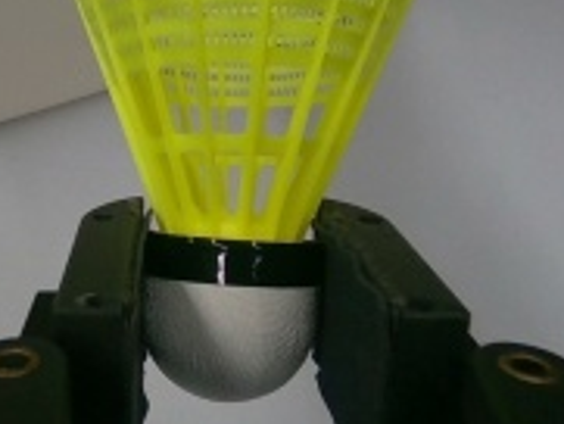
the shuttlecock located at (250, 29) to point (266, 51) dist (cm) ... 0.3
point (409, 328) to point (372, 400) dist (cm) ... 1.0
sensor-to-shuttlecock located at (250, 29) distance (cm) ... 7.0
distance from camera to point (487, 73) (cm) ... 30.2
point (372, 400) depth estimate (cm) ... 7.5
